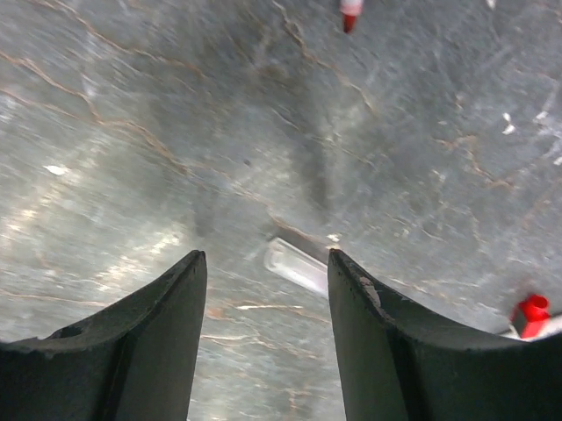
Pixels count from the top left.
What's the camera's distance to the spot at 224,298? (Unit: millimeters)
185 millimeters
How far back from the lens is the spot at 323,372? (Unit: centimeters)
26.8 centimeters
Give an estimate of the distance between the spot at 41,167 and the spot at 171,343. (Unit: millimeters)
72 millimeters
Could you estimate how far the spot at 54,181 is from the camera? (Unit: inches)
4.9 inches
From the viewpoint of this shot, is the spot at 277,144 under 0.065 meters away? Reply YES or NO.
NO
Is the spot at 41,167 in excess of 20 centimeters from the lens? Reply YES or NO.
NO
